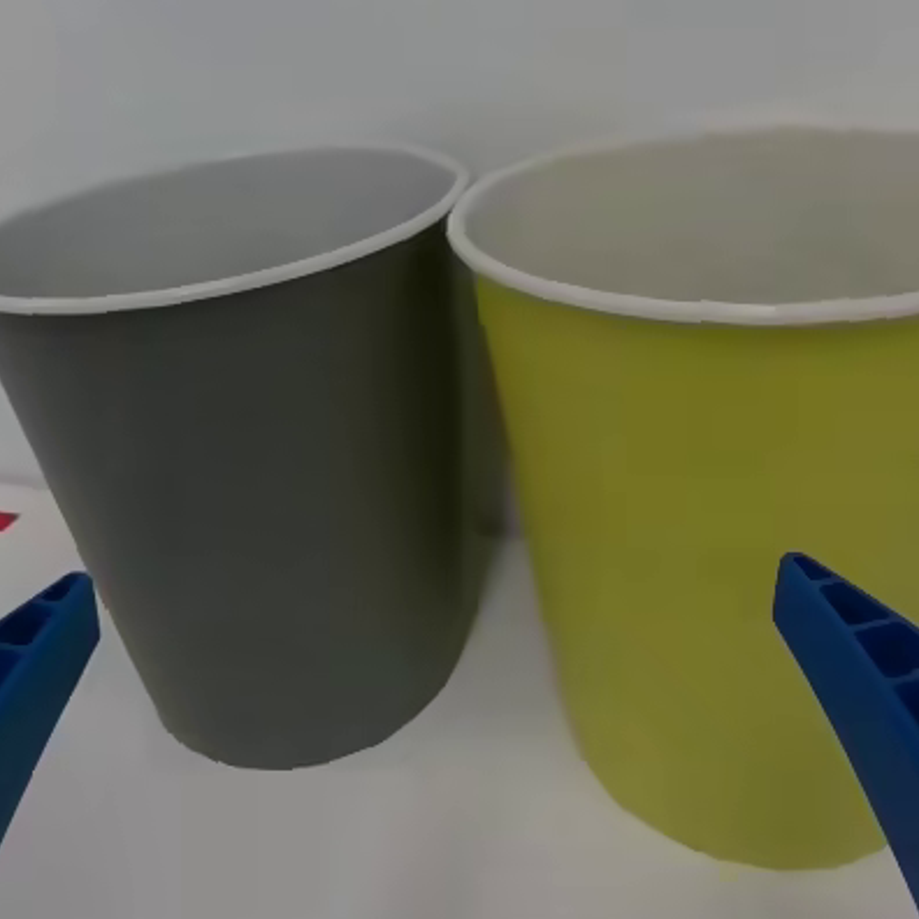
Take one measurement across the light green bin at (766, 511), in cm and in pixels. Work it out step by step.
Actual span: about 28.4 cm
Opposite edges: (724, 135), (724, 859)
Apparent span = 859 - 135 = 724 px
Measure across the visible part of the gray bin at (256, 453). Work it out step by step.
Actual span: about 28.5 cm
Opposite edges: (199, 166), (283, 768)
Apparent span = sqrt((283 - 199)^2 + (768 - 166)^2) = 608 px
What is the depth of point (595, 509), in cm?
28.2
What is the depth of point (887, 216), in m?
0.368
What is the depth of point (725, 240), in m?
0.403
